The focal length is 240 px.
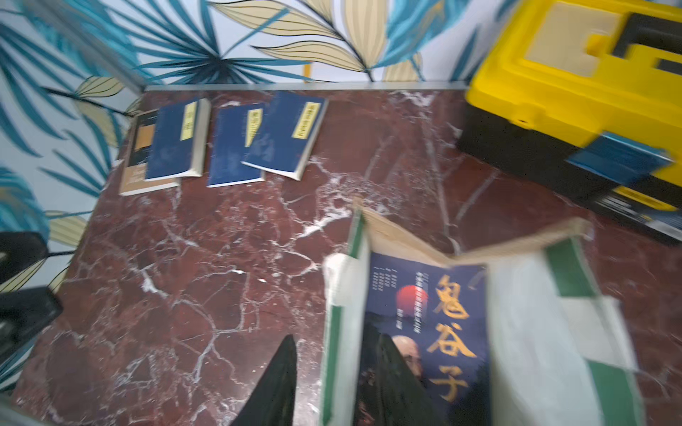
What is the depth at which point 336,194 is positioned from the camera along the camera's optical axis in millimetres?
472

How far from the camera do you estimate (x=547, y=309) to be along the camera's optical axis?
0.671 ft

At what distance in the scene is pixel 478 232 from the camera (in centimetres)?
40.4

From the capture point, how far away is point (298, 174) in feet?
1.578

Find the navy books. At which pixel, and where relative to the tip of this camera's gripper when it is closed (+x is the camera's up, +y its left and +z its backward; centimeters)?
(236,143), offset (19.0, 22.3, -44.6)

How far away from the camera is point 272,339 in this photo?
41.3 centimetres

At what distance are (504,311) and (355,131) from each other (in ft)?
1.250

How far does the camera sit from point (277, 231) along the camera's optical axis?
47.2 centimetres

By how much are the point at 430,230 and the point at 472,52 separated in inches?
13.10

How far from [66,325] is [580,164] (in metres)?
0.932

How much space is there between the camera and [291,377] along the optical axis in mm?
84

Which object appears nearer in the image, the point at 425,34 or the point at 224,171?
the point at 425,34

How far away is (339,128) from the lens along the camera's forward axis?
516mm

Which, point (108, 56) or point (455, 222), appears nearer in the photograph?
point (455, 222)

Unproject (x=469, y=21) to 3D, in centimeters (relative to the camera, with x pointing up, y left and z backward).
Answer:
(30.4, -23.4, -41.3)

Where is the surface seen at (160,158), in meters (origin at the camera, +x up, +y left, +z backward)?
(0.110, 0.398, -0.548)

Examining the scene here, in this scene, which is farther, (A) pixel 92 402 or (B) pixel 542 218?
(A) pixel 92 402

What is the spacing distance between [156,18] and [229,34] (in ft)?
0.513
